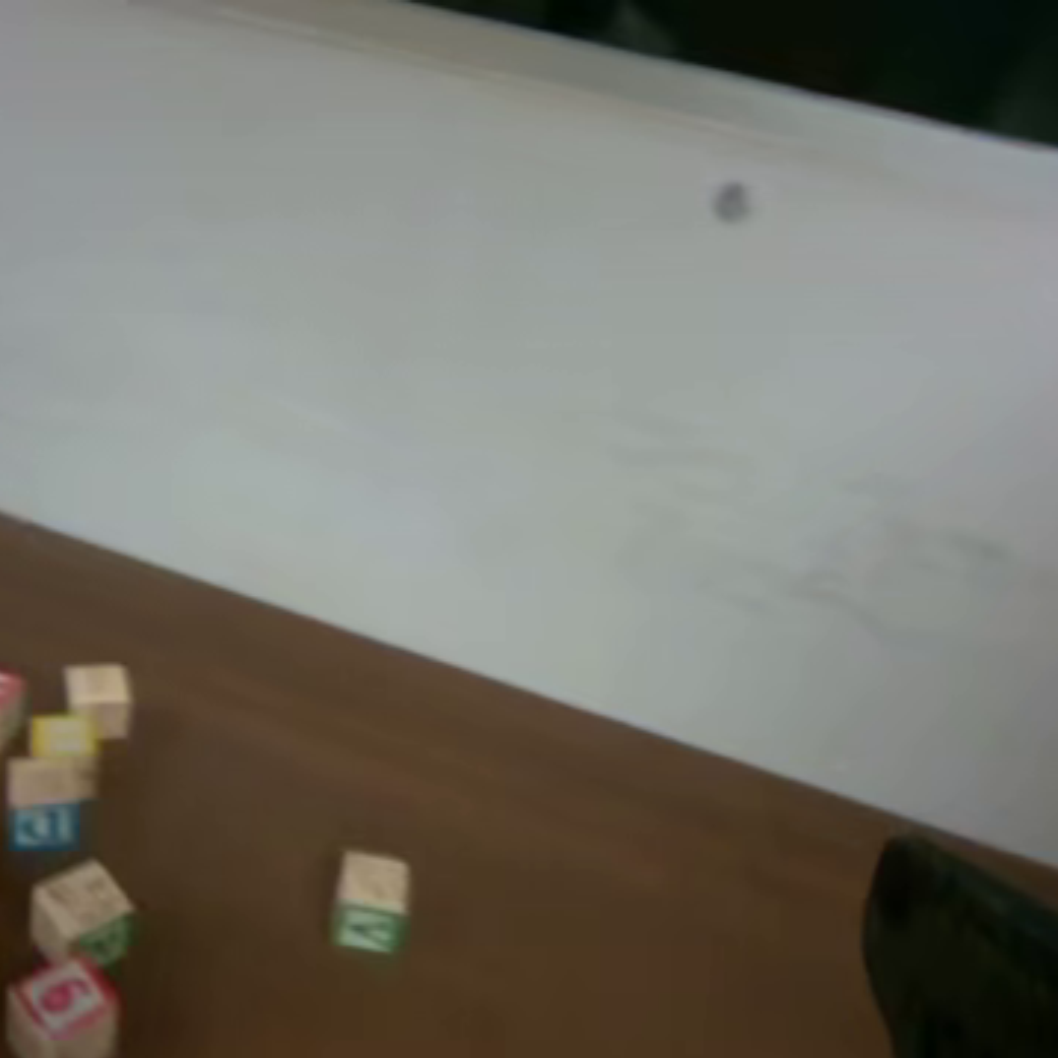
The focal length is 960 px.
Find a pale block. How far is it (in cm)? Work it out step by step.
Position in the image: (78, 902)
Edge pixels: (35, 906), (132, 916)
Size in pixels = sqrt((132 - 35)^2 + (916 - 906)^2) = 98 px
Physical size: about 3.9 cm
Distance from the camera = focal length * physical size / size in pixels = 960 * 3.9 / 98 = 38.2 cm
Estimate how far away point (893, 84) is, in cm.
46.7
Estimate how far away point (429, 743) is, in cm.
58.6
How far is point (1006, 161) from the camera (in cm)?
46.5
